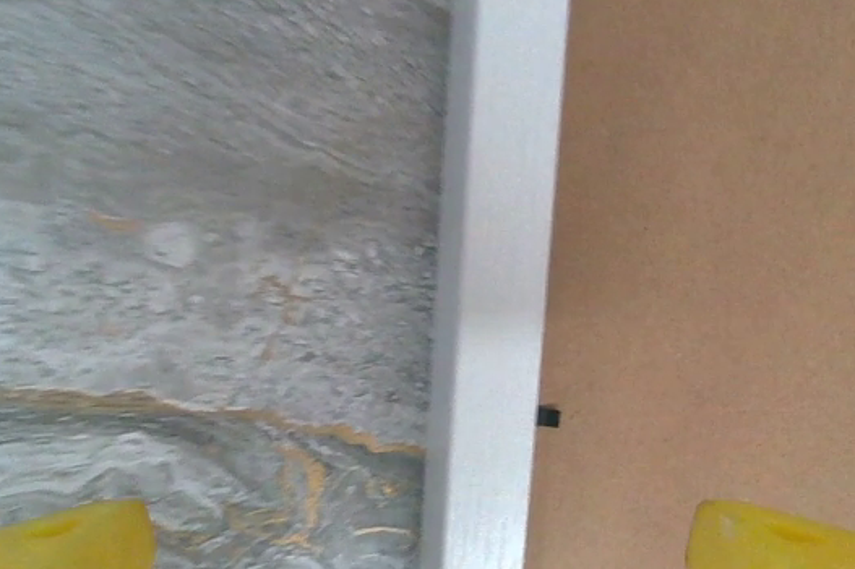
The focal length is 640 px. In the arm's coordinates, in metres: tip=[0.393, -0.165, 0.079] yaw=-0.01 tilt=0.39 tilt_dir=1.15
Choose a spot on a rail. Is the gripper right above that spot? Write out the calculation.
Rail: pixel (498, 265)
Where the gripper would land: (379, 421)
Offset right in the picture ~ 0.025 m
Offset up in the picture ~ 0.037 m
Picture right, in the arm's axes = (cos(yaw), sin(yaw)) = (cos(-0.01), sin(-0.01)) = (1.000, -0.010)
Picture up, in the arm's axes = (-sin(yaw), cos(yaw)) = (0.010, 1.000)
Move = offset right * picture right + offset up * picture up = 0.025 * (1.000, -0.010) + 0.037 * (0.010, 1.000) = (0.025, 0.037) m
New position = tip + move = (0.393, -0.165) + (0.025, 0.037) = (0.418, -0.128) m
Length of the move = sqrt(0.025**2 + 0.037**2) = 0.045 m
Lined up (within 0.02 m)? 0.045 >= 0.02, so no
